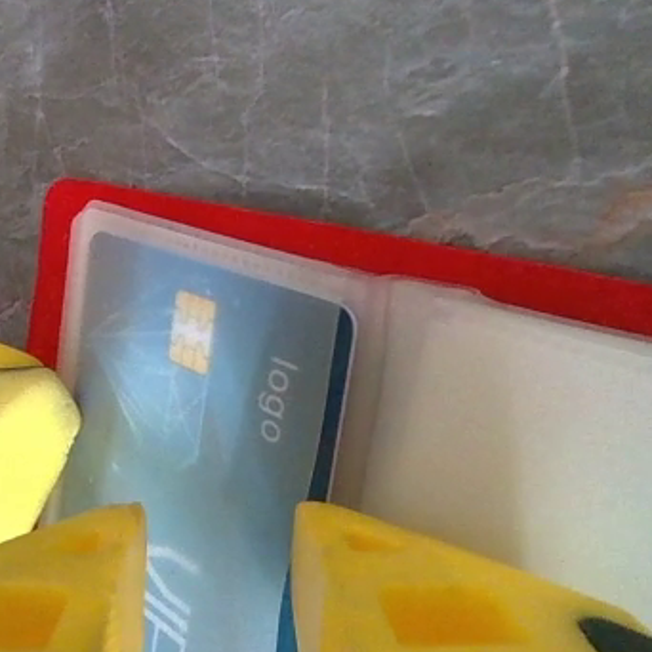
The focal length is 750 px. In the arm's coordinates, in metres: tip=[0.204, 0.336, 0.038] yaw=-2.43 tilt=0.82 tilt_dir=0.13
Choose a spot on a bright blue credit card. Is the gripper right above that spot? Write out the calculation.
Bright blue credit card: at (210, 368)
Where the gripper would land: (281, 512)
Error right in the picture ~ -0.014 m
Error up in the picture ~ 0.017 m
Picture right, in the arm's axes = (cos(yaw), sin(yaw)) = (cos(-2.43), sin(-2.43)) = (-0.757, -0.653)
Picture up, in the arm's axes = (-sin(yaw), cos(yaw)) = (0.653, -0.757)
Move = error right * picture right + error up * picture up = -0.014 * (-0.757, -0.653) + 0.017 * (0.653, -0.757) = (0.022, -0.004) m
Target = tip + move = (0.204, 0.336) + (0.022, -0.004) = (0.226, 0.332) m
Length of the move = sqrt(0.022**2 + (-0.004)**2) = 0.022 m
Lined up (within 0.02 m)? 0.022 >= 0.02, so no
